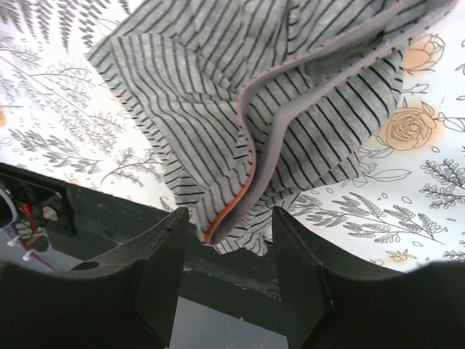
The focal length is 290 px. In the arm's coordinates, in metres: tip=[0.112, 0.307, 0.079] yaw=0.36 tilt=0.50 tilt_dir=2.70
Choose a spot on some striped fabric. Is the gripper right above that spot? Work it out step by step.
Striped fabric: at (178, 63)
Spot straight below the gripper: (230, 214)
Offset right in the picture ≈ -0.044 m
Offset up in the picture ≈ 0.067 m
Picture right, in the arm's axes = (cos(yaw), sin(yaw)) = (cos(0.36), sin(0.36)) = (0.936, 0.352)
Picture up, in the arm's axes = (-sin(yaw), cos(yaw)) = (-0.352, 0.936)
Move = offset right × picture right + offset up × picture up = -0.044 × (0.936, 0.352) + 0.067 × (-0.352, 0.936) = (-0.065, 0.047) m
Target = tip + move = (0.112, 0.307) + (-0.065, 0.047) = (0.047, 0.354) m
Distance to move = √((-0.065)² + 0.047²) = 0.080 m
Lined up (within 0.02 m)? 0.080 ≥ 0.02, so no
